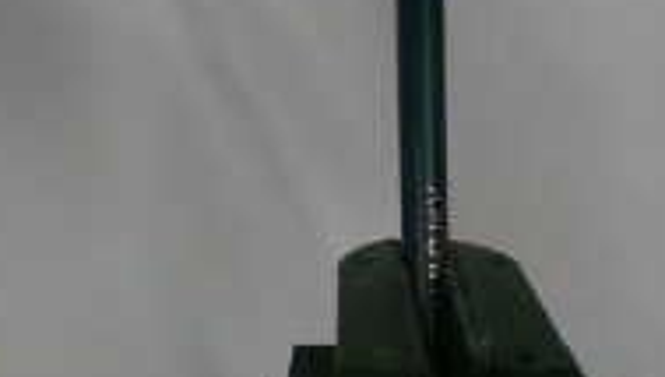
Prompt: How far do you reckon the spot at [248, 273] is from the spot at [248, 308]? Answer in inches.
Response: 0.3 inches

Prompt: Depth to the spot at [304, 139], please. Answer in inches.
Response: 7.7 inches

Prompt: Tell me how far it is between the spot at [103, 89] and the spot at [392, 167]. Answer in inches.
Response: 3.0 inches

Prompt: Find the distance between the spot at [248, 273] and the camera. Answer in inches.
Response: 6.9 inches

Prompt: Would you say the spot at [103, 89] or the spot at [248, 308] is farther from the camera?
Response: The spot at [103, 89]

